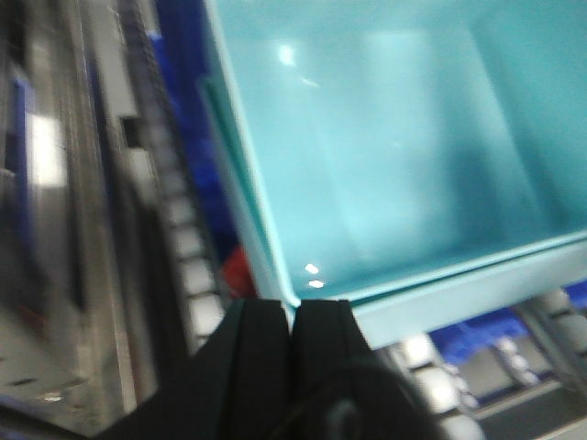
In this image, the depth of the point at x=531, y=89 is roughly 41.8 cm.
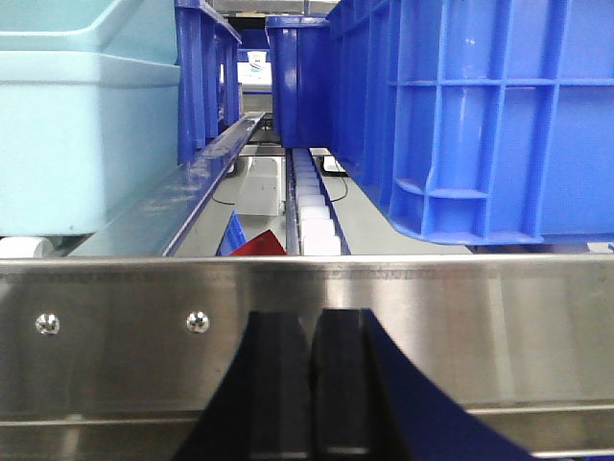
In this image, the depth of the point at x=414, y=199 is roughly 26.1 cm.
